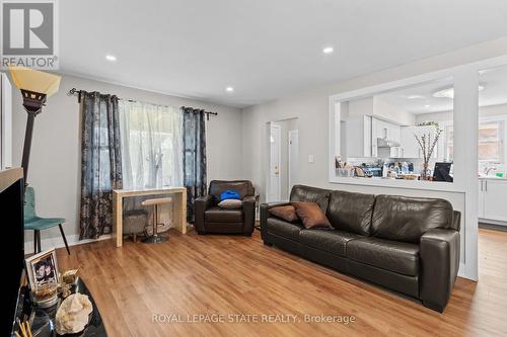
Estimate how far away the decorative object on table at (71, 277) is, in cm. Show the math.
Edges: (61, 276), (78, 276)
True size ≈ 9.6 cm
Size in the image = 78 − 61 = 17 px
Focal length ≈ 240 px
Depth = focal length × true size ÷ size in the image = 240 × 9.6 ÷ 17 = 135.5 cm
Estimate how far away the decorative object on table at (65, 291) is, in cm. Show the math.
Edges: (64, 282), (64, 298)
True size ≈ 8.8 cm
Size in the image = 298 − 282 = 16 px
Depth = focal length × true size ÷ size in the image = 240 × 8.8 ÷ 16 = 132.0 cm
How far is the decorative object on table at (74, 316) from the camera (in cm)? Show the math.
Edges: (74, 293), (74, 334)
True size ≈ 17.0 cm
Size in the image = 334 − 293 = 41 px
Depth = focal length × true size ÷ size in the image = 240 × 17.0 ÷ 41 = 99.5 cm
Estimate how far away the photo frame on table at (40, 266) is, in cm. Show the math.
Edges: (47, 249), (56, 284)
True size ≈ 19.3 cm
Size in the image = √((56 − 47)² + (284 − 249)²) = 36 px
Depth = focal length × true size ÷ size in the image = 240 × 19.3 ÷ 36 = 128.7 cm
